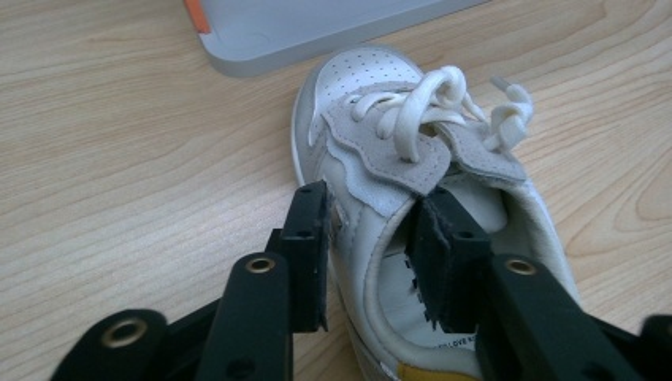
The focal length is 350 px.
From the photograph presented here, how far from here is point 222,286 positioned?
0.144m

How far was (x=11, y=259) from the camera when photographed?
14.6 cm

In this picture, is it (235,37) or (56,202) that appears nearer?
(56,202)

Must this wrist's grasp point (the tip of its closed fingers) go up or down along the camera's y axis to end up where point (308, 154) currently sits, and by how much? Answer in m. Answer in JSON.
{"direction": "up", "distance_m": 0.021}

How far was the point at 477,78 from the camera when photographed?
20.2 centimetres

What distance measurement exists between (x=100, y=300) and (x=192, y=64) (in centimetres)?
13.3

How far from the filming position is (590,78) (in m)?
0.205

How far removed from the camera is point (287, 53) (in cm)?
19.5

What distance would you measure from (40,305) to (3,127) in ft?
0.330

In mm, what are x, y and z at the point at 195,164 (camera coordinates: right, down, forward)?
(-70, -13, 170)

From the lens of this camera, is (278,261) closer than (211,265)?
Yes

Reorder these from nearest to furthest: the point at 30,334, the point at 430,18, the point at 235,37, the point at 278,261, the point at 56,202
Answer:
the point at 278,261, the point at 30,334, the point at 56,202, the point at 235,37, the point at 430,18

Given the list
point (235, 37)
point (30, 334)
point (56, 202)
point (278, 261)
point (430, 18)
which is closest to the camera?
point (278, 261)

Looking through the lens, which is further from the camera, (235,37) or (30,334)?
(235,37)

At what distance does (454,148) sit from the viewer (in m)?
0.089

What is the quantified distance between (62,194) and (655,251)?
27.6cm

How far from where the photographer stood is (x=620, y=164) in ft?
0.584

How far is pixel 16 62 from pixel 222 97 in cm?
12.1

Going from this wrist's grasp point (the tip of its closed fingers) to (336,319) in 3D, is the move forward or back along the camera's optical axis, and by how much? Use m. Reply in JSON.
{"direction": "forward", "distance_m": 0.026}

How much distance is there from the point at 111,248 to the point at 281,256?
0.380 ft

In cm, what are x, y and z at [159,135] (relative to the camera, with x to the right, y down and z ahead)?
(-9.1, -2.8, 17.7)

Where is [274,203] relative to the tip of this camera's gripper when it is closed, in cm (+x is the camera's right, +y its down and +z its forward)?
(-3.8, -0.1, 4.9)

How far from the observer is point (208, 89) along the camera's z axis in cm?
19.2

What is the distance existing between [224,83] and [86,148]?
77mm

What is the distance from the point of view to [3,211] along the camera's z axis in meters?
0.155

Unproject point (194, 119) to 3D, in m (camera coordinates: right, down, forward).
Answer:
(-0.075, -0.038, 0.182)

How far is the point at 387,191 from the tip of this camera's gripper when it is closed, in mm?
27
